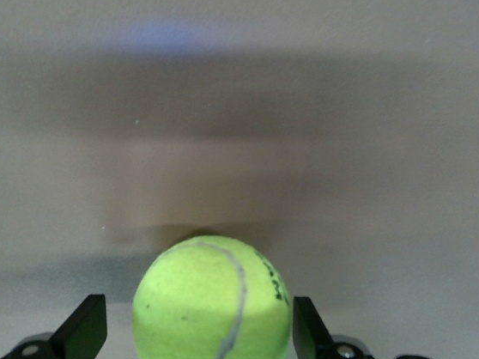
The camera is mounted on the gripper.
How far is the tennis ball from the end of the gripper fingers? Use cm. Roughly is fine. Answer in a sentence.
Measured at the fingertips, my distance to the tennis ball is 4 centimeters.
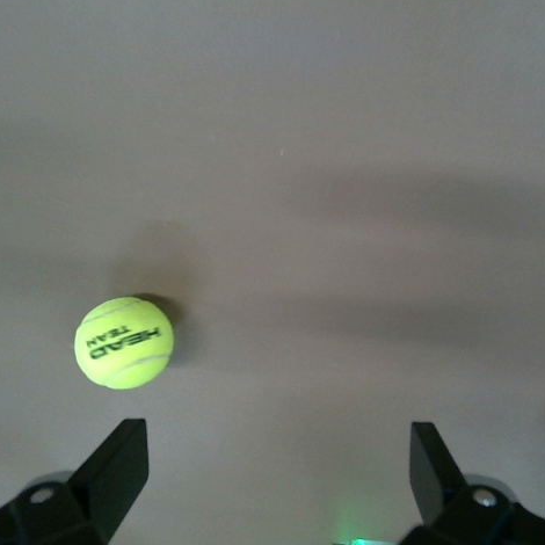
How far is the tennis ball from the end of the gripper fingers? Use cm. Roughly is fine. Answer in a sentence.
Measured at the fingertips, my distance to the tennis ball is 19 centimeters.
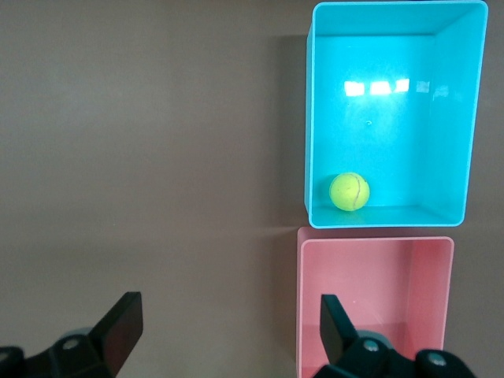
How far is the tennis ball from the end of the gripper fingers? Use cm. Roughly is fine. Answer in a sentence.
Measured at the fingertips, my distance to the tennis ball is 38 centimeters.
